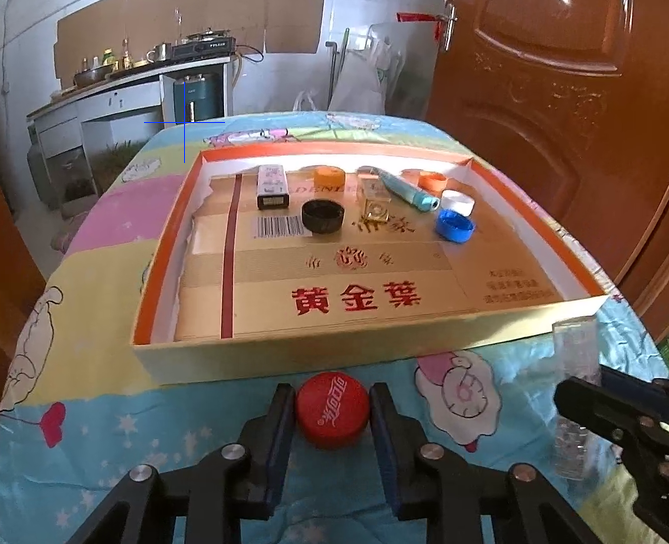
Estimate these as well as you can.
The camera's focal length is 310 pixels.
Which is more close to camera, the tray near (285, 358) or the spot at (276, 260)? tray near (285, 358)
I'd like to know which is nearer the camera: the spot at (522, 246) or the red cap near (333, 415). red cap near (333, 415)
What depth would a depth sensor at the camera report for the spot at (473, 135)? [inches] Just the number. 30.5
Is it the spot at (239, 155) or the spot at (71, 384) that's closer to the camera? spot at (71, 384)
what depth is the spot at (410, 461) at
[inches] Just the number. 2.8
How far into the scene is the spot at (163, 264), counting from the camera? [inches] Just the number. 6.1
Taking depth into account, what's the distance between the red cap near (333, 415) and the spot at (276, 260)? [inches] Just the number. 4.4
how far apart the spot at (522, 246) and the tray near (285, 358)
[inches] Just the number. 9.2
